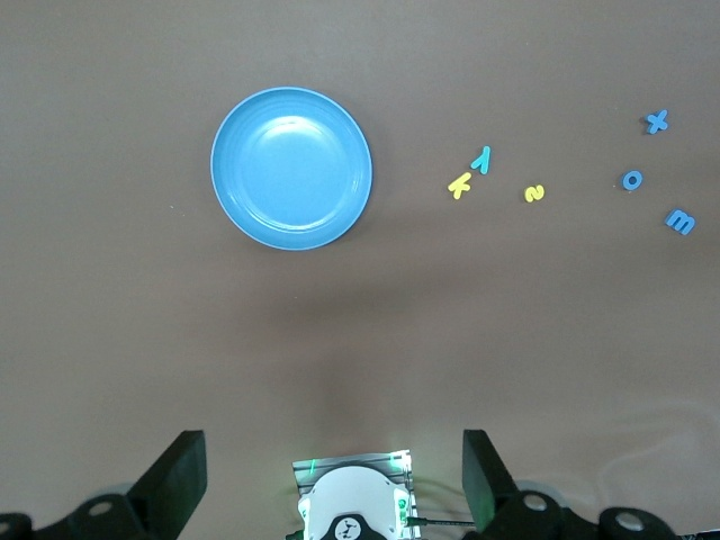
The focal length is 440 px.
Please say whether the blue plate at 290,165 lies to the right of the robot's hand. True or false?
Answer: false
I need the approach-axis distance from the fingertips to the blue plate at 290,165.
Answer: 15.9 in
